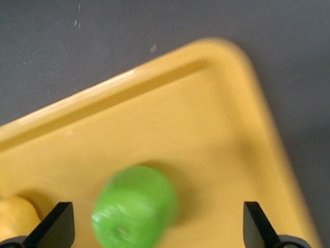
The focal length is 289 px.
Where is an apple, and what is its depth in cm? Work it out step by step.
Pixel: (134, 211)
Endpoints: (102, 189), (164, 231)
Span in pixels = sqrt((164 - 102)^2 + (231 - 189)^2) = 75 px
True span: about 6.4 cm
Distance = focal length * true span / span in pixels = 289 * 6.4 / 75 = 24.7 cm
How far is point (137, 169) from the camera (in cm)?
27.3
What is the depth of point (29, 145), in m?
0.301
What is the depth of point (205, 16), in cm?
26.5
